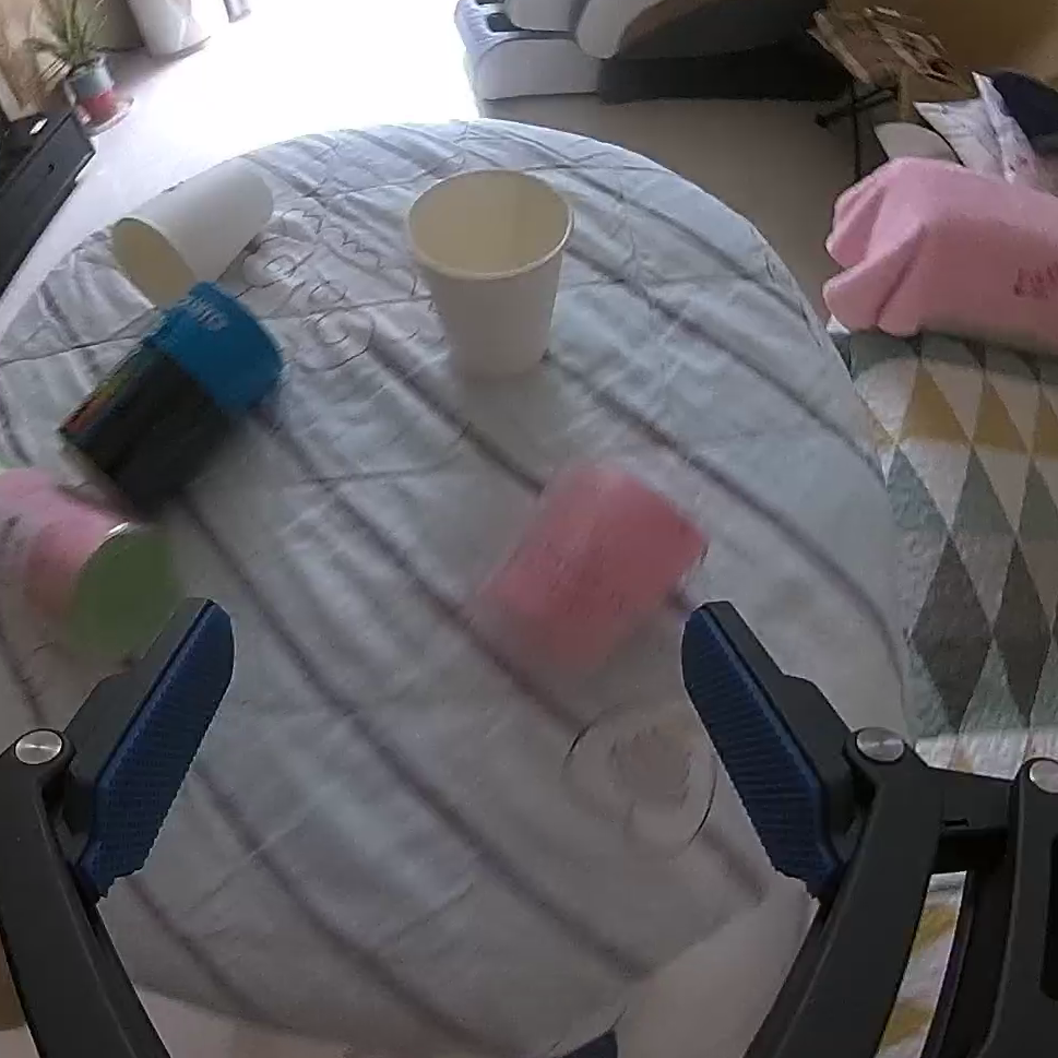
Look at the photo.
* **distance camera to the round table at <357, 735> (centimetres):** 25.3
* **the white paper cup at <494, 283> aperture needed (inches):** 2.6
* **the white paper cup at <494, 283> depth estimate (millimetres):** 270
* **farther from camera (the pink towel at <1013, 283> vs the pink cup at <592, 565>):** pink towel
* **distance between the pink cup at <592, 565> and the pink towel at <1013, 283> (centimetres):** 78.8
